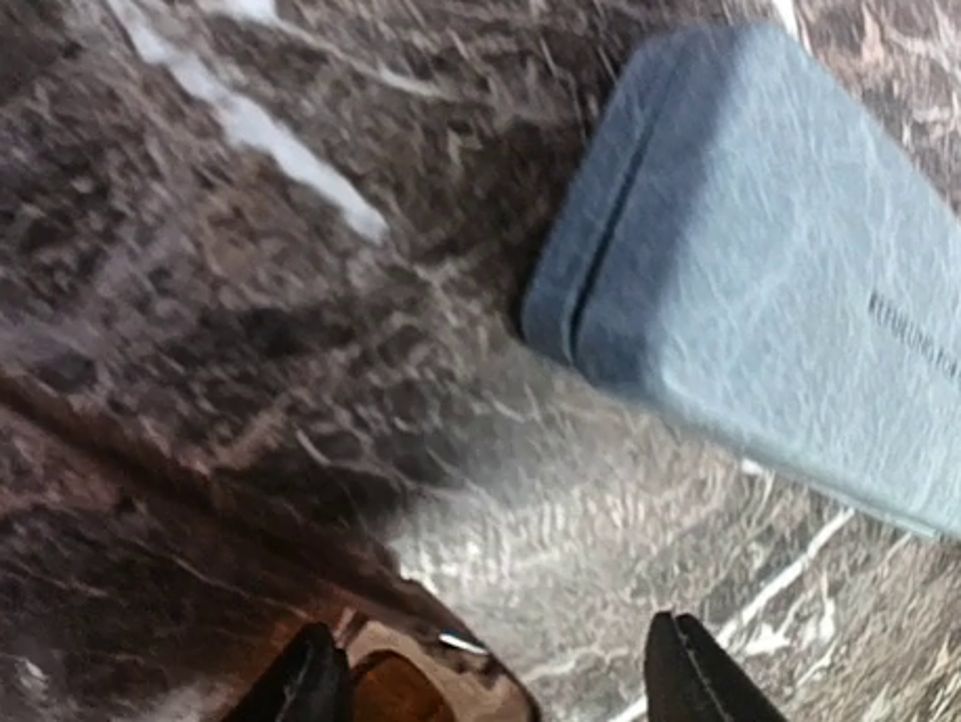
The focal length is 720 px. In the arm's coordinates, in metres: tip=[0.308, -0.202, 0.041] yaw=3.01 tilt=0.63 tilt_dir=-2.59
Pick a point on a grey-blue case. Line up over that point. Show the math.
Grey-blue case: pixel (756, 273)
Spot straight below the gripper: (419, 578)
Error right in the picture ~ 0.040 m
Error up in the picture ~ 0.053 m
Picture right, in the arm's axes = (cos(yaw), sin(yaw)) = (cos(3.01), sin(3.01)) = (-0.991, 0.131)
Picture up, in the arm's axes = (-sin(yaw), cos(yaw)) = (-0.131, -0.991)
Move = error right * picture right + error up * picture up = 0.040 * (-0.991, 0.131) + 0.053 * (-0.131, -0.991) = (-0.047, -0.047) m
New position = tip + move = (0.308, -0.202) + (-0.047, -0.047) = (0.261, -0.249) m
Distance to move = sqrt((-0.047)**2 + (-0.047)**2) = 0.066 m
Lined up before the move (within 0.02 m)? 0.066 >= 0.02, so no
